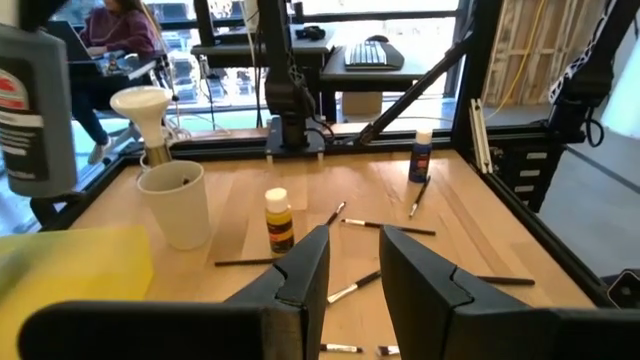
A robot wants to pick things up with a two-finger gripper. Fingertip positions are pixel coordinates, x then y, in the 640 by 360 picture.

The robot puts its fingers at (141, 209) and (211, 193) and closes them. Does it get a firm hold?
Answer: Yes

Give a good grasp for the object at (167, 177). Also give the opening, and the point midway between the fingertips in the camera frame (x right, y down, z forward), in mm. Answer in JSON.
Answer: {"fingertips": [[140, 203], [209, 184]], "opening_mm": 90, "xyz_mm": [-201, 15, 442]}

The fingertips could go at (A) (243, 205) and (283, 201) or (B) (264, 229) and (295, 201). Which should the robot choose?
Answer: B

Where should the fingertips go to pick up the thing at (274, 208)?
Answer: [[257, 216], [298, 211]]

